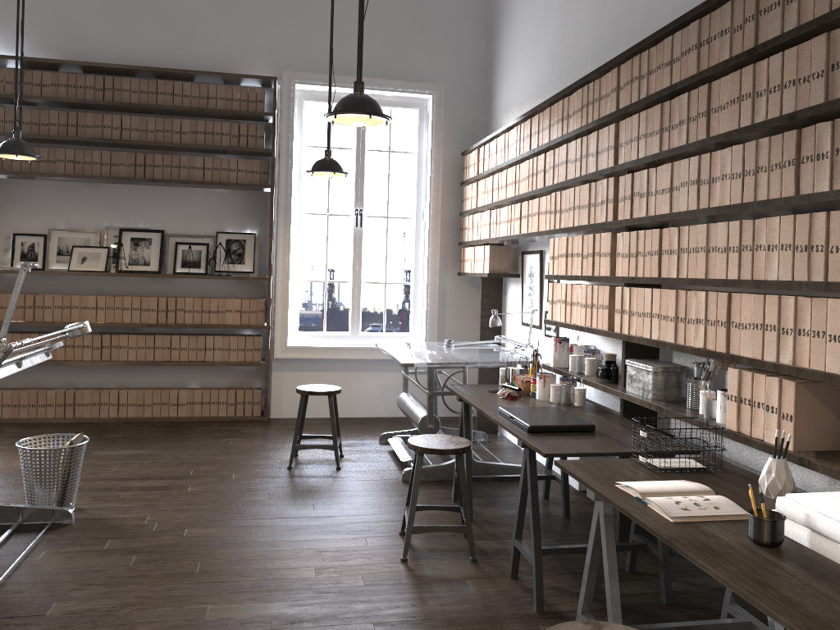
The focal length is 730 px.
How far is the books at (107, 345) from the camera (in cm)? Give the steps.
Edges: (106, 333), (106, 361)
Physical size: about 23.6 cm
Apparent size = 361 - 333 = 28 px
Distance = focal length * physical size / apparent size = 730 * 23.6 / 28 = 615.3 cm
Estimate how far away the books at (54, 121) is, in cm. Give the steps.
Edges: (54, 110), (53, 135)
Physical size: about 21.5 cm
Apparent size = sqrt((54 - 53)^2 + (135 - 110)^2) = 25 px
Distance = focal length * physical size / apparent size = 730 * 21.5 / 25 = 627.8 cm
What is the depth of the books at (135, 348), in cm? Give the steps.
Edges: (135, 334), (135, 360)
Physical size: about 22.8 cm
Apparent size = 360 - 334 = 26 px
Distance = focal length * physical size / apparent size = 730 * 22.8 / 26 = 640.2 cm
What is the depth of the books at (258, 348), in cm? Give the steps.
Edges: (258, 335), (257, 362)
Physical size: about 23.9 cm
Apparent size = sqrt((258 - 257)^2 + (362 - 335)^2) = 27 px
Distance = focal length * physical size / apparent size = 730 * 23.9 / 27 = 646.2 cm
